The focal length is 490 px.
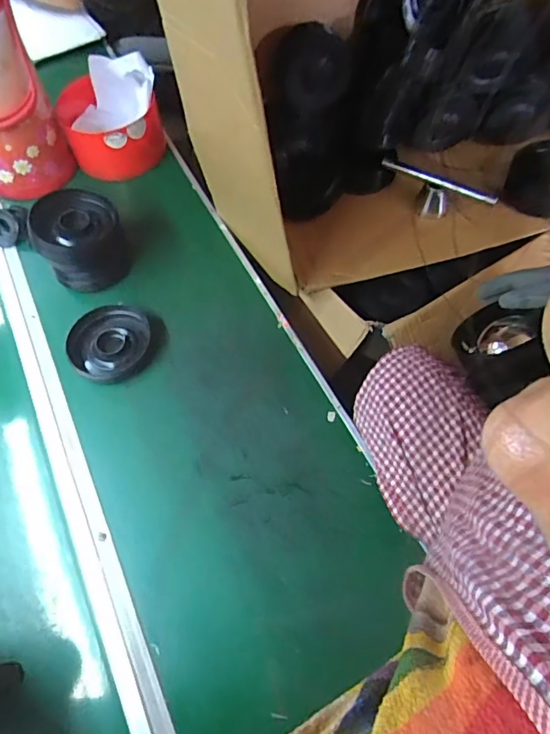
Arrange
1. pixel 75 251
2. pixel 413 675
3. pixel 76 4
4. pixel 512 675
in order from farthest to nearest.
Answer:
pixel 76 4, pixel 75 251, pixel 413 675, pixel 512 675

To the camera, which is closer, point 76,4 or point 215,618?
point 215,618

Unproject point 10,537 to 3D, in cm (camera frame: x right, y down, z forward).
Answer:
(-33.0, 21.2, 60.5)

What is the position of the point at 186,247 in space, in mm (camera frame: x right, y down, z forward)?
(-147, -198, 809)

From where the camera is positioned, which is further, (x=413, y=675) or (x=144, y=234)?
(x=144, y=234)

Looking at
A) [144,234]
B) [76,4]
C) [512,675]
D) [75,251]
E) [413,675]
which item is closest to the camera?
[512,675]

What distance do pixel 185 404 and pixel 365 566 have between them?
311 millimetres

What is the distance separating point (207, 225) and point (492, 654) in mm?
769

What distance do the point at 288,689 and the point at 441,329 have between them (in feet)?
1.825

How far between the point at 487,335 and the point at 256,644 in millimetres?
455

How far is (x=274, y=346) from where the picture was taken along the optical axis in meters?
0.720

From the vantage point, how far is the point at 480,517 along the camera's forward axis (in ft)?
1.097

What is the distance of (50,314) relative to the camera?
2.474 feet

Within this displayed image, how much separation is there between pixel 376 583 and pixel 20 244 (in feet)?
2.503

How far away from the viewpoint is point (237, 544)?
577 millimetres

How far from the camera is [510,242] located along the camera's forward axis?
33.02 inches

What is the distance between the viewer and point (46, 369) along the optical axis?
703mm

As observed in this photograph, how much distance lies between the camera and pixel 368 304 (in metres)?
0.814

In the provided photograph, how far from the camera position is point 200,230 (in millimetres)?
840

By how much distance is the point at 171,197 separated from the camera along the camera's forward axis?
2.884ft

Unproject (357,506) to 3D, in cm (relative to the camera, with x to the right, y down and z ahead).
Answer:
(10.0, 16.9, 58.9)

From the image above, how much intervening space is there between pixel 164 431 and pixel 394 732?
500mm

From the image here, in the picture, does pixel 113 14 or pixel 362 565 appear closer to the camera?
pixel 362 565
